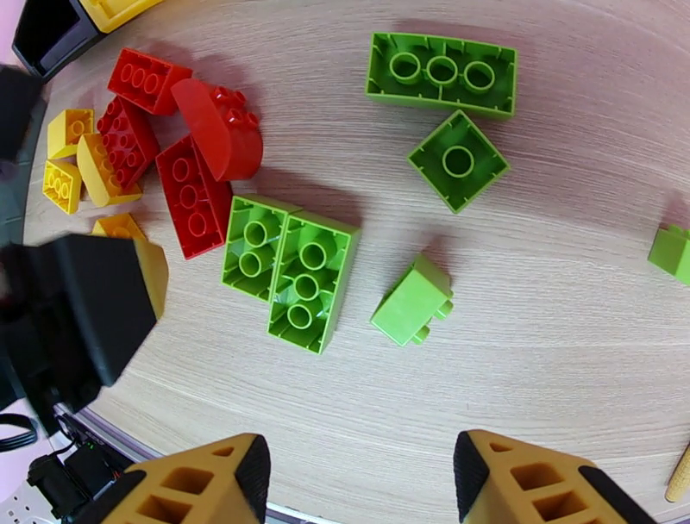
you're the gripper. is the red lego at pixel (142, 78) less than 440 millimeters from your fingertips?
A. No
B. Yes

B. Yes

